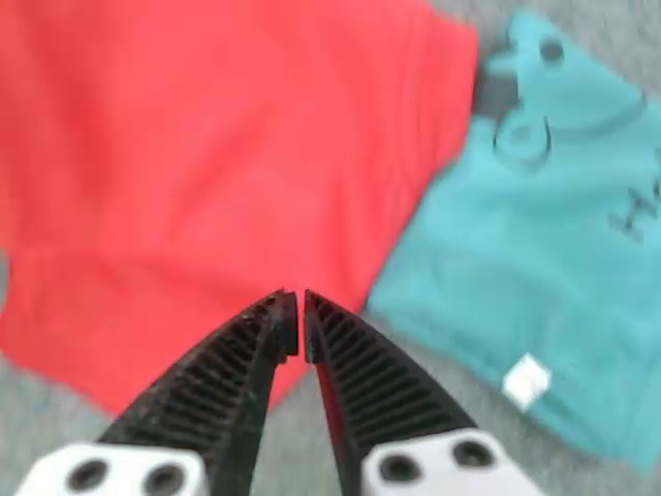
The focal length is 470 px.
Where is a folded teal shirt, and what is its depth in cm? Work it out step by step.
Pixel: (537, 280)
Edge pixels: (506, 391), (653, 98)
Size in the image = √((653 − 506)² + (391 − 98)²) = 328 px
True size ≈ 14.3 cm
Distance = focal length × true size / size in the image = 470 × 14.3 / 328 = 20.5 cm
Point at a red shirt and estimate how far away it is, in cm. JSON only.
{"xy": [207, 156], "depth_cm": 19.3}
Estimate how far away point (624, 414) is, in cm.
20.8
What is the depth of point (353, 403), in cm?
9.1
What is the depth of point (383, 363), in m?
0.102
